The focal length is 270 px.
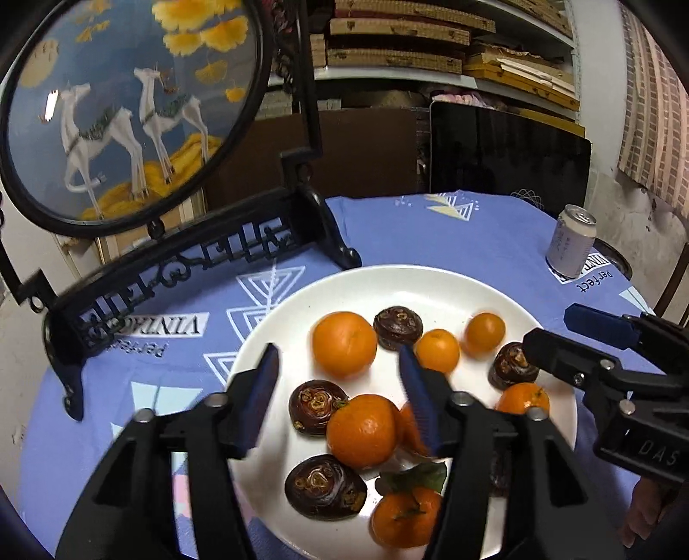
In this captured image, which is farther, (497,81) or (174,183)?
(497,81)

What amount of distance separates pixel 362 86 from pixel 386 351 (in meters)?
1.005

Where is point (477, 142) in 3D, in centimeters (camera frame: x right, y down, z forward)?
(49.8, -50.9, 78.3)

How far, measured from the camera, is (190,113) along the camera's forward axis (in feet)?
0.586

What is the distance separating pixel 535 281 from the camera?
273mm

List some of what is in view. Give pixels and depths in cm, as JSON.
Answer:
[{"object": "blue-clothed table", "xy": [473, 232], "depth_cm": 36.2}]

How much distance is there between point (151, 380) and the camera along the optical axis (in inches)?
7.62

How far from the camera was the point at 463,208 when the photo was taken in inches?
16.67

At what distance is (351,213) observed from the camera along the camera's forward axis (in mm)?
421

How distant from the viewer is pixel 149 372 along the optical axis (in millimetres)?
200

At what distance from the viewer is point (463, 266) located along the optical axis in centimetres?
30.6

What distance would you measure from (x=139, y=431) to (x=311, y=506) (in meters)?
0.103

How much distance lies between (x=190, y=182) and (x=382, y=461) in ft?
0.890

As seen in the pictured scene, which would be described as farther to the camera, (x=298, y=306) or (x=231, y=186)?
(x=231, y=186)

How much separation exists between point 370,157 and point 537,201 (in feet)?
2.562

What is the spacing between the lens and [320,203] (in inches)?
11.42

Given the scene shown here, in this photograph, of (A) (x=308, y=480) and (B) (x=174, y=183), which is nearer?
(A) (x=308, y=480)

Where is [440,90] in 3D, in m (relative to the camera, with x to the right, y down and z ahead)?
(0.405, -0.783, 0.824)
